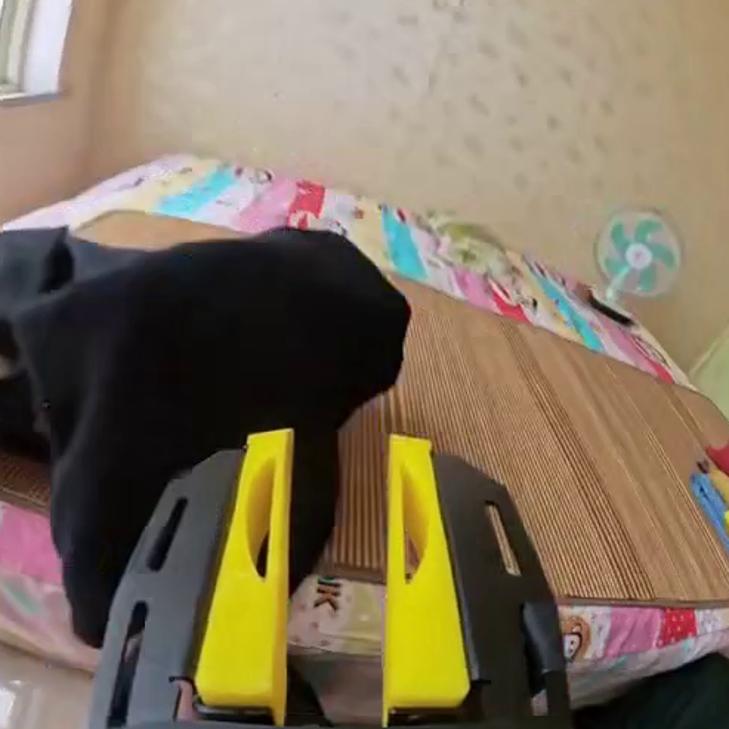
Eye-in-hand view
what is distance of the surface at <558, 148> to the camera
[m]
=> 1.668 m
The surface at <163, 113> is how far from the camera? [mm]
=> 1649 mm
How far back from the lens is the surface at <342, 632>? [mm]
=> 333 mm
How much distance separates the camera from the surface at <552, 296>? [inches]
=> 63.1 in
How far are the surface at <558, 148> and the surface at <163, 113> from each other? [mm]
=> 1783 mm
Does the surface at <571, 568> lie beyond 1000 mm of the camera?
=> nope
